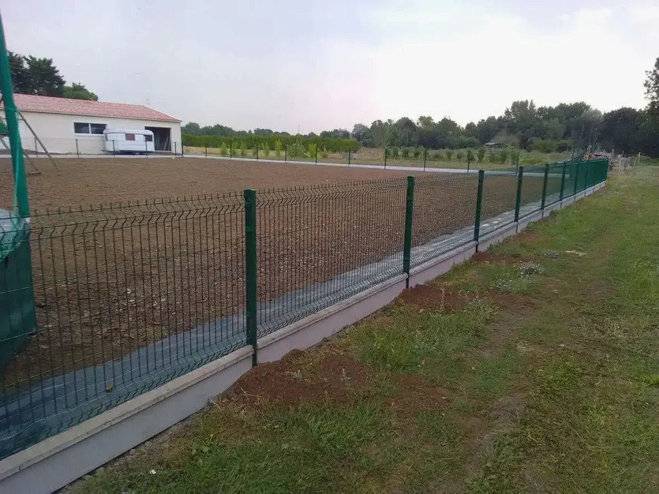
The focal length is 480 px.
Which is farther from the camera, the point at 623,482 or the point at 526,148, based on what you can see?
the point at 526,148

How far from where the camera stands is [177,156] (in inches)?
1752

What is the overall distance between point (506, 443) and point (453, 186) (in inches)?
221

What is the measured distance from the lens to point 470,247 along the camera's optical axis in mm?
8250

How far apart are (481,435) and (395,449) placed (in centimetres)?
65

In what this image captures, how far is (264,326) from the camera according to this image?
4.18 meters

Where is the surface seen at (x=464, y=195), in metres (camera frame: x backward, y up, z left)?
(-8.88, 0.96, -2.52)

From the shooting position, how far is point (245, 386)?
3701 mm

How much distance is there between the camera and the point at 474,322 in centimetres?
527

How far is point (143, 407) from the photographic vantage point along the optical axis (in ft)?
9.88

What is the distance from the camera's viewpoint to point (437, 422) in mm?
3479

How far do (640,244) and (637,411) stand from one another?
22.8ft

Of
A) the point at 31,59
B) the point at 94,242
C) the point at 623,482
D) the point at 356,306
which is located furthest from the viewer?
the point at 31,59

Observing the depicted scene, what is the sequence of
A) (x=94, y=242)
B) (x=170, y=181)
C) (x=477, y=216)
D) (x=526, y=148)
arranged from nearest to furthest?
(x=94, y=242) → (x=477, y=216) → (x=170, y=181) → (x=526, y=148)

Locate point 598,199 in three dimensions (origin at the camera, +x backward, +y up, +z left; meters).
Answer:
(-17.36, 1.74, -9.78)

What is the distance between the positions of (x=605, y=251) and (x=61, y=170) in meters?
22.9

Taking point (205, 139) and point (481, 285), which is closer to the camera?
point (481, 285)

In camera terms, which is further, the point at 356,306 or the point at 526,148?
the point at 526,148

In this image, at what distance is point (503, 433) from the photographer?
335 cm

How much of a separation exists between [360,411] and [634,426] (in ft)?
6.57

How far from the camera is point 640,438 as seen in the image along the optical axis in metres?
3.35

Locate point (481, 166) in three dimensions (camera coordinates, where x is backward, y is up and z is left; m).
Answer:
(-37.62, 6.31, -11.93)

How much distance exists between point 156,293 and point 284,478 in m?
3.07
